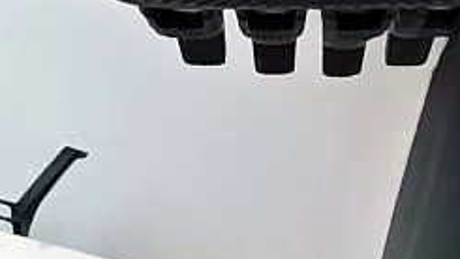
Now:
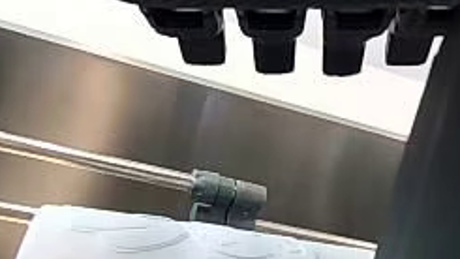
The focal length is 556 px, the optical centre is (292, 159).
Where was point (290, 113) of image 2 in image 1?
out of view
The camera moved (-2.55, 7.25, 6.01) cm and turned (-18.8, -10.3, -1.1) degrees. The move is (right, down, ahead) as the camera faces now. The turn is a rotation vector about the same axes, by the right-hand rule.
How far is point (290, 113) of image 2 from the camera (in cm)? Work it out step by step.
Same point in image 1: out of view, so can't triangulate
Depth ≈ 39.7 cm
